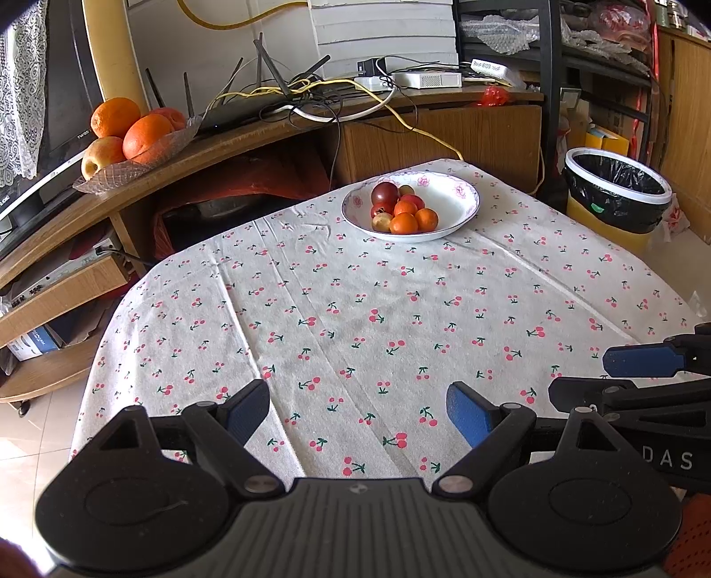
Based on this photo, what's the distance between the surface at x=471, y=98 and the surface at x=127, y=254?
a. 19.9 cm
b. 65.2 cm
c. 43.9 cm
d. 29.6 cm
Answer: b. 65.2 cm
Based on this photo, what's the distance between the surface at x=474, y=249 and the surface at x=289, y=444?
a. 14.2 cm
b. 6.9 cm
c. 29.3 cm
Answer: c. 29.3 cm
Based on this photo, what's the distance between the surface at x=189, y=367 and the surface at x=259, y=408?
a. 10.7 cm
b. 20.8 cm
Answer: b. 20.8 cm
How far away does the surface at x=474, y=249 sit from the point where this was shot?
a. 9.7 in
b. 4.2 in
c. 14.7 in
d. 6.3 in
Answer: c. 14.7 in
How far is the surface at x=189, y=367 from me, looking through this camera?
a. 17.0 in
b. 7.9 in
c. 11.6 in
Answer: c. 11.6 in
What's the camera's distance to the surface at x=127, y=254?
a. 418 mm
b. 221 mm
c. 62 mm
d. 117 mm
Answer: a. 418 mm
